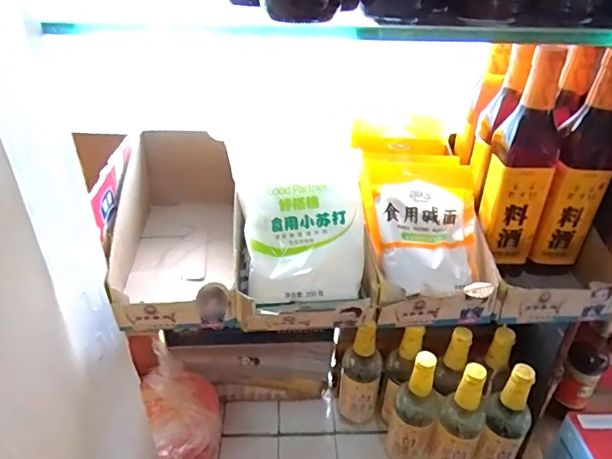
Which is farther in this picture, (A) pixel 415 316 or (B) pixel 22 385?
(A) pixel 415 316

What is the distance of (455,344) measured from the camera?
0.718m

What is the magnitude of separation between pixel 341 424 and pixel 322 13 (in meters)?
0.706

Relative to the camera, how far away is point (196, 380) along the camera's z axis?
2.628 feet

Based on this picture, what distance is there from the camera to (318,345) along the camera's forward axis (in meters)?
0.809

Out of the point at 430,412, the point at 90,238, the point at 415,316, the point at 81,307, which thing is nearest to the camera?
the point at 81,307

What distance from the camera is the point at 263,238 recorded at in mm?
509

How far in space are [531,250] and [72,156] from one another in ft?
1.638

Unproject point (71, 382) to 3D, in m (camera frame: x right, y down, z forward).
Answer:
(-0.189, 0.124, 0.381)

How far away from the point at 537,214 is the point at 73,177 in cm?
47.4

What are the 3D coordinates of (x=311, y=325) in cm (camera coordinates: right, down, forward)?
(0.6, 9.9, 48.7)

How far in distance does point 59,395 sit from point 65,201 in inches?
6.03

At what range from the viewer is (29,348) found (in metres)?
0.322

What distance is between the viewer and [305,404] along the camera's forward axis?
88.2 cm

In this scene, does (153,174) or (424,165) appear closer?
(424,165)

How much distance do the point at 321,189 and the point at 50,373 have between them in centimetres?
30.9

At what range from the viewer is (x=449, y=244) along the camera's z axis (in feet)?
1.750

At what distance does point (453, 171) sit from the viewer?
22.94 inches

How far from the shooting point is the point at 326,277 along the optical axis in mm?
510

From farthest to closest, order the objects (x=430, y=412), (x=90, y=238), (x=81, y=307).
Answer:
(x=430, y=412), (x=90, y=238), (x=81, y=307)

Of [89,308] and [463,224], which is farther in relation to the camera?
[463,224]

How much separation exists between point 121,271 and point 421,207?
345 mm

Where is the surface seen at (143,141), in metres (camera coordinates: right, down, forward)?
(-0.217, -0.117, 0.629)
